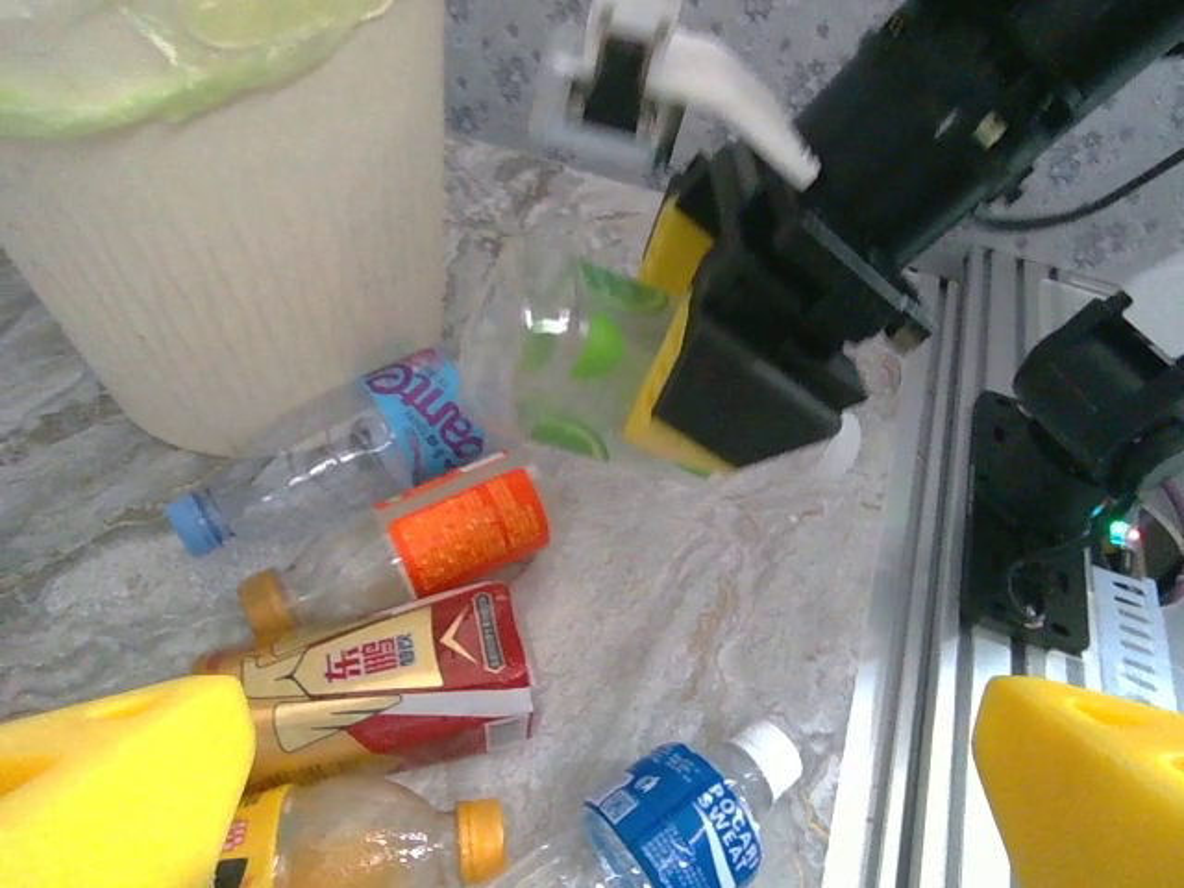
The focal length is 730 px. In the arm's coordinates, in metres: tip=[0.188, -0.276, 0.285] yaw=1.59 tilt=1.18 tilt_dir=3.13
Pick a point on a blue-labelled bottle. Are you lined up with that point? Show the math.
Blue-labelled bottle: at (676, 833)
Where the gripper would land, going straight down: below the picture
Offset right in the picture: about 0.042 m
Offset up in the picture: about 0.037 m
Picture right, in the arm's axes = (cos(yaw), sin(yaw)) = (cos(1.59), sin(1.59)) = (-0.019, 1.000)
Picture up, in the arm's axes = (-sin(yaw), cos(yaw)) = (-1.000, -0.019)
Move = offset right * picture right + offset up * picture up = 0.042 * (-0.019, 1.000) + 0.037 * (-1.000, -0.019) = (-0.038, 0.041) m
New position = tip + move = (0.188, -0.276) + (-0.038, 0.041) = (0.150, -0.235) m
Length of the move = sqrt((-0.038)^2 + 0.041^2) = 0.056 m
Lined up (within 0.02 m)? 0.056 >= 0.02, so no
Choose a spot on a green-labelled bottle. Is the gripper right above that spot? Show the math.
Green-labelled bottle: at (574, 352)
Where the gripper would land, going straight down: below the picture
Offset right in the picture: about -0.006 m
Offset up in the picture: about 0.138 m
Picture right, in the arm's axes = (cos(yaw), sin(yaw)) = (cos(1.59), sin(1.59)) = (-0.019, 1.000)
Picture up, in the arm's axes = (-sin(yaw), cos(yaw)) = (-1.000, -0.019)
Move = offset right * picture right + offset up * picture up = -0.006 * (-0.019, 1.000) + 0.138 * (-1.000, -0.019) = (-0.138, -0.009) m
New position = tip + move = (0.188, -0.276) + (-0.138, -0.009) = (0.050, -0.285) m
Length of the move = sqrt((-0.138)^2 + (-0.009)^2) = 0.138 m
Lined up (within 0.02 m)? 0.138 >= 0.02, so no
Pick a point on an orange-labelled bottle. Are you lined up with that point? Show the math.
Orange-labelled bottle: at (452, 539)
Where the gripper would land, going straight down: below the picture
Offset right in the picture: about -0.061 m
Offset up in the picture: about 0.166 m
Picture right, in the arm's axes = (cos(yaw), sin(yaw)) = (cos(1.59), sin(1.59)) = (-0.019, 1.000)
Picture up, in the arm's axes = (-sin(yaw), cos(yaw)) = (-1.000, -0.019)
Move = offset right * picture right + offset up * picture up = -0.061 * (-0.019, 1.000) + 0.166 * (-1.000, -0.019) = (-0.165, -0.064) m
New position = tip + move = (0.188, -0.276) + (-0.165, -0.064) = (0.023, -0.340) m
Length of the move = sqrt((-0.165)^2 + (-0.064)^2) = 0.177 m
Lined up (within 0.02 m)? 0.177 >= 0.02, so no
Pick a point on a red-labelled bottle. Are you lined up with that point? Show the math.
Red-labelled bottle: at (398, 674)
Where the gripper would land, going straight down: below the picture
Offset right in the picture: about -0.071 m
Offset up in the picture: about 0.093 m
Picture right, in the arm's axes = (cos(yaw), sin(yaw)) = (cos(1.59), sin(1.59)) = (-0.019, 1.000)
Picture up, in the arm's axes = (-sin(yaw), cos(yaw)) = (-1.000, -0.019)
Move = offset right * picture right + offset up * picture up = -0.071 * (-0.019, 1.000) + 0.093 * (-1.000, -0.019) = (-0.092, -0.073) m
New position = tip + move = (0.188, -0.276) + (-0.092, -0.073) = (0.096, -0.349) m
Length of the move = sqrt((-0.092)^2 + (-0.073)^2) = 0.117 m
Lined up (within 0.02 m)? 0.117 >= 0.02, so no
